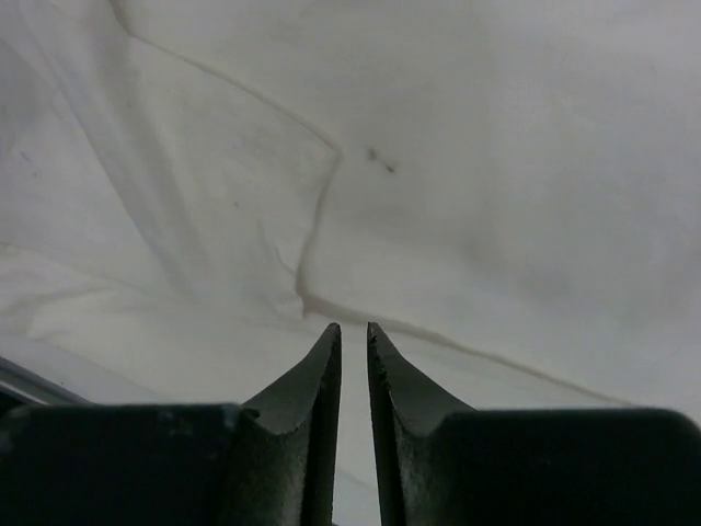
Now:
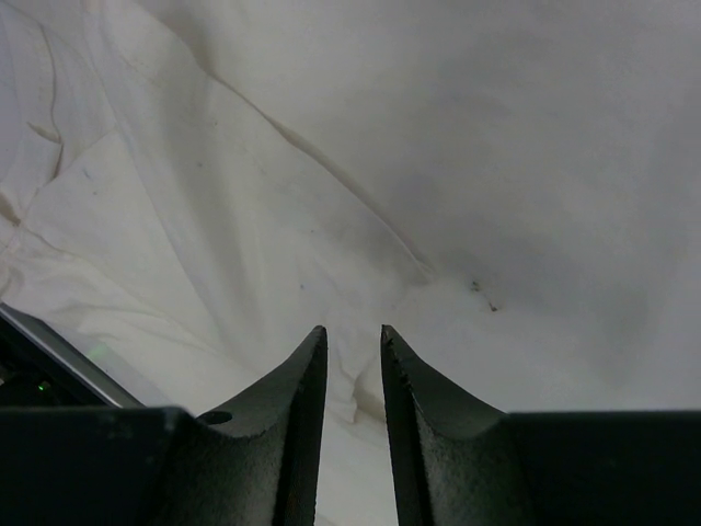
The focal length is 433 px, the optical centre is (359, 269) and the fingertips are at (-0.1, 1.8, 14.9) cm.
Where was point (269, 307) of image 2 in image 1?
[211, 233]
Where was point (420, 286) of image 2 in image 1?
[330, 168]
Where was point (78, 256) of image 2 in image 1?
[23, 248]
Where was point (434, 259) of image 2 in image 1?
[337, 139]
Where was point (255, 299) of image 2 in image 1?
[197, 230]
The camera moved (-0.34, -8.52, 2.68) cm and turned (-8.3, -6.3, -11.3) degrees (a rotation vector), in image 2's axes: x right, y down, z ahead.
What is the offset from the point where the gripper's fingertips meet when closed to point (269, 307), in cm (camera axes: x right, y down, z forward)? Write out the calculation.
Same point in image 1: (211, 233)
Lens distortion: small
Without the rotation = (211, 233) rotated by (8.3, 6.3, 11.3) degrees = (275, 147)
Shift in y = 147 − 307 = -160 px
Pixels from centre = 147 − 269 = -122 px
Depth = (focal length × move down − pixels from centre × move ahead) ÷ shift = (433 × (-8.52) − (-122) × 2.68) ÷ (-160) = (-3689.16 − (-326.96)) ÷ (-160) = -3362.2 ÷ (-160) = 21.0 cm
Right of the camera = (x − centre x) × depth ÷ focal length = (269 − 359) × 21.0 ÷ 433 = -4.4 cm
Down from the camera = (y − centre y) × depth ÷ focal length = (307 − 269) × 21.0 ÷ 433 = 1.8 cm
From the fingertips = (right, down, depth) − fingertips = (-4.4, 1.8, 21.0) − (-0.1, 1.8, 14.9) = (-4.3, 0.0, 6.1) cm
Would closing now pinch that exact spot? no
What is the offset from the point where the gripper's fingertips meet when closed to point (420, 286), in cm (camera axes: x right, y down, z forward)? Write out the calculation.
Same point in image 1: (330, 168)
Lens distortion: small
Without the rotation = (330, 168) rotated by (8.3, 6.3, 11.3) degrees = (405, 100)
Shift in y = 100 − 286 = -186 px
Pixels from centre = 100 − 269 = -169 px
Depth = (focal length × move down − pixels from centre × move ahead) ÷ shift = (433 × (-8.52) − (-169) × 2.68) ÷ (-186) = (-3689.16 − (-452.92)) ÷ (-186) = -3236.24 ÷ (-186) = 17.4 cm
Right of the camera = (x − centre x) × depth ÷ focal length = (420 − 359) × 17.4 ÷ 433 = 2.5 cm
Down from the camera = (y − centre y) × depth ÷ focal length = (286 − 269) × 17.4 ÷ 433 = 0.7 cm
From the fingertips = (right, down, depth) − fingertips = (2.5, 0.7, 17.4) − (-0.1, 1.8, 14.9) = (2.6, -1.1, 2.5) cm
Would closing now pinch that exact spot? no
